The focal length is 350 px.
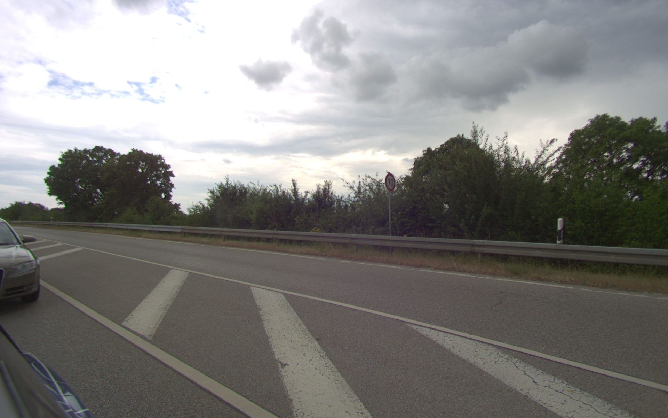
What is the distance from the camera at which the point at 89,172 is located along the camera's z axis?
4098 centimetres

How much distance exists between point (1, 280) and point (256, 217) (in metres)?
11.5

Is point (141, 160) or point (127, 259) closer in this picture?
point (127, 259)

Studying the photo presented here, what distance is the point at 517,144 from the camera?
9799 millimetres

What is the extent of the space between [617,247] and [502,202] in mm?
3078

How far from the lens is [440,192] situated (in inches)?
455

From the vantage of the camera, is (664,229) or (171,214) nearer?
(664,229)

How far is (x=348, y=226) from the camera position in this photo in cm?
1376

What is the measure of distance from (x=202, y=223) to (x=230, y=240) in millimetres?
3617

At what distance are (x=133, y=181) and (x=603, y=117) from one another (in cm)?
4282

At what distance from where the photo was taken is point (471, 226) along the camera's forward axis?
10.5 meters

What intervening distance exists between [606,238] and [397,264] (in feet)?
16.9

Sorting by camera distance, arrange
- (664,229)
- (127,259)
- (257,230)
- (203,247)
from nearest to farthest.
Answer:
(664,229), (127,259), (203,247), (257,230)

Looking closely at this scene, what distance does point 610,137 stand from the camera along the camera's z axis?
2460 cm

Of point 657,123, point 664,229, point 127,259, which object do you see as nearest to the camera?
point 664,229

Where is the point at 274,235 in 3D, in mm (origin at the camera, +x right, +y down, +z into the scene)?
(-2215, 1117, 14151)

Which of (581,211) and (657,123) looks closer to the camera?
(581,211)

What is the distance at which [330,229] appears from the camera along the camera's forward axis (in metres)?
14.2

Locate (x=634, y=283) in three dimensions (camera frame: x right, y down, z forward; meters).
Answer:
(5.76, 1.37, 6.55)

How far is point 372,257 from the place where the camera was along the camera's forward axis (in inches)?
411

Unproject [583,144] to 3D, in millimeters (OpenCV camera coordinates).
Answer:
(19060, -4622, 25956)

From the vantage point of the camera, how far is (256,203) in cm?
1717

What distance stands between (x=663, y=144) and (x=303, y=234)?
80.9 feet
